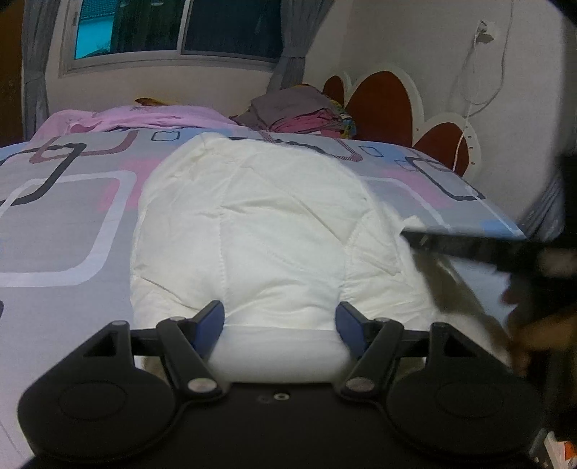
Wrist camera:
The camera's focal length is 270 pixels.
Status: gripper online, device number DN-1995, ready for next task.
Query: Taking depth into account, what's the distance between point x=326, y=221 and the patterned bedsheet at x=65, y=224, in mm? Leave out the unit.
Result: 315
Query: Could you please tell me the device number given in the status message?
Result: DN-1995
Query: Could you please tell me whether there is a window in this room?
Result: Yes, there is a window on the back wall.
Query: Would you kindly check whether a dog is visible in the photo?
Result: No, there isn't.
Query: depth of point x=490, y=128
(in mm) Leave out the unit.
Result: 846
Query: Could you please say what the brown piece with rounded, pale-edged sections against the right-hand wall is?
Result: A headboard
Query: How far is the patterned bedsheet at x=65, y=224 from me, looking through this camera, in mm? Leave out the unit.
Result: 255
